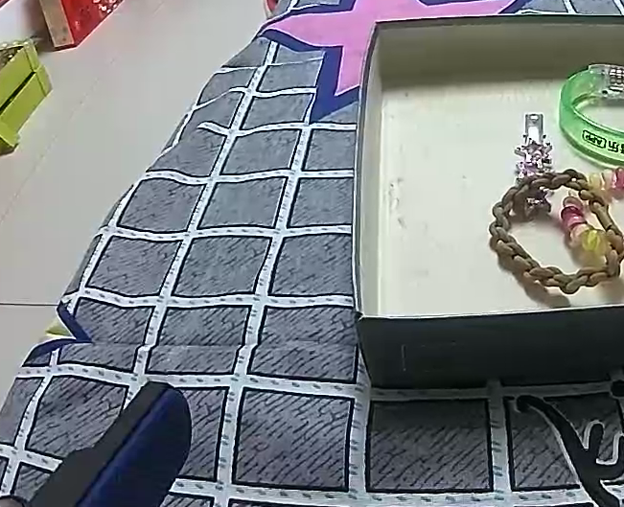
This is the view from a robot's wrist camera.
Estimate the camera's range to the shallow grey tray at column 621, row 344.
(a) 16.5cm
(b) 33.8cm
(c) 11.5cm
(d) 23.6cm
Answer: (a)
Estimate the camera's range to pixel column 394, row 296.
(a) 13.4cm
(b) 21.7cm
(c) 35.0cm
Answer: (b)
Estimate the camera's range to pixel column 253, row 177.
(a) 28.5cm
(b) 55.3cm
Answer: (a)
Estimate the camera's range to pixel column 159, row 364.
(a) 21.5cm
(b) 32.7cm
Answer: (a)
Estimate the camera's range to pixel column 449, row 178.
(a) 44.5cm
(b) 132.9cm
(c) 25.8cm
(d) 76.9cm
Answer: (c)
